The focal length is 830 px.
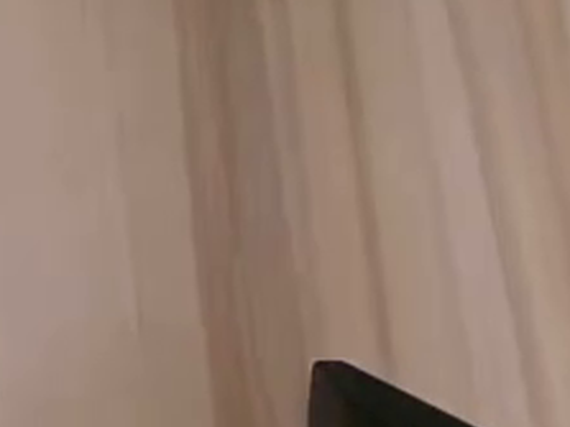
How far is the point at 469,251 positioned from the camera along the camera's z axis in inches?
10.11

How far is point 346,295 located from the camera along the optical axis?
247 millimetres

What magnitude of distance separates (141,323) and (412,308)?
3.03 inches

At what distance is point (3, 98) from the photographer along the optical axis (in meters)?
0.238

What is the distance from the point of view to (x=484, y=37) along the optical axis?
27.0cm

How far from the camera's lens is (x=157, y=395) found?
0.232 metres

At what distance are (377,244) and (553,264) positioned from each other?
0.050m

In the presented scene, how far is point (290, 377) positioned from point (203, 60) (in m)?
0.096

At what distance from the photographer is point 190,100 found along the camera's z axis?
0.249m

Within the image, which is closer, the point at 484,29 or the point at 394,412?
the point at 394,412

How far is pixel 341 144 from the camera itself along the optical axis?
0.838 feet

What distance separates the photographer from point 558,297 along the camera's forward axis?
0.850 ft

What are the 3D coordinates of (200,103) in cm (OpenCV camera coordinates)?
(-2.5, -3.3, 25.0)

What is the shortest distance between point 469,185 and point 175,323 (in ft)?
0.309

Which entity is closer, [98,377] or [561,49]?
[98,377]

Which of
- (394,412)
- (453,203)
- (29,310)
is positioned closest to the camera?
(394,412)

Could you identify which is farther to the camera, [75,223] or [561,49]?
[561,49]

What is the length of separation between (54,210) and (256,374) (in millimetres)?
74

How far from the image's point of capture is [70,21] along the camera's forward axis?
247 mm

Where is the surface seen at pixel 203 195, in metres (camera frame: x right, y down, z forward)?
(-0.024, -0.005, 0.245)

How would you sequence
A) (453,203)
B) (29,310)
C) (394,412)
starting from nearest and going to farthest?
(394,412) < (29,310) < (453,203)

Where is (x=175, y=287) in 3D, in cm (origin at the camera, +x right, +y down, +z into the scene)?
(-3.1, 2.1, 23.8)

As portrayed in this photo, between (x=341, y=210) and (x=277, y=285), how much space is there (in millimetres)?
29
